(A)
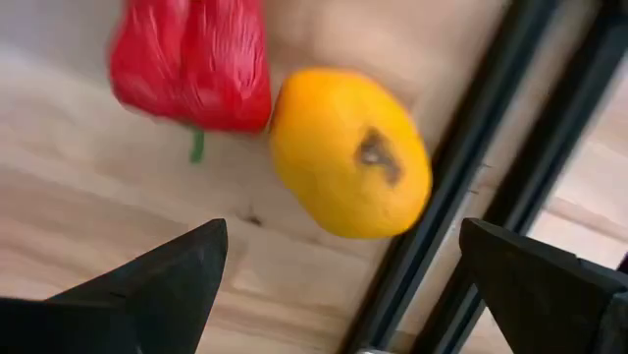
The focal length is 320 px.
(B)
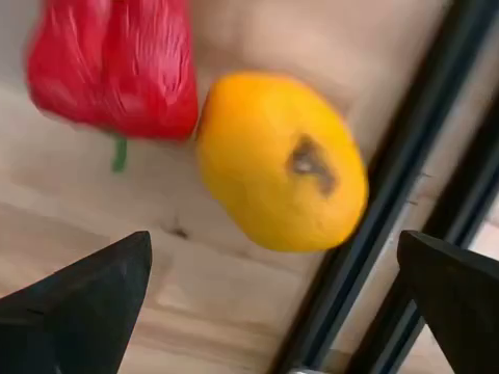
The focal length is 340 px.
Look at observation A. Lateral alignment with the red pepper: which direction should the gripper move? left
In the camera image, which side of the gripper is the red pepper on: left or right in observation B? left
